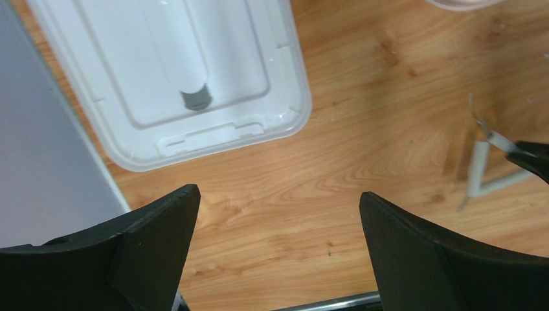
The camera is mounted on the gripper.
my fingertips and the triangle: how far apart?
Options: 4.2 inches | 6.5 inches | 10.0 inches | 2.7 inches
10.0 inches
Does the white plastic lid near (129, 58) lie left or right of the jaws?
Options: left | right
left
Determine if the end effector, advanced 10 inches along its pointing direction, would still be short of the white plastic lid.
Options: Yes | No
No
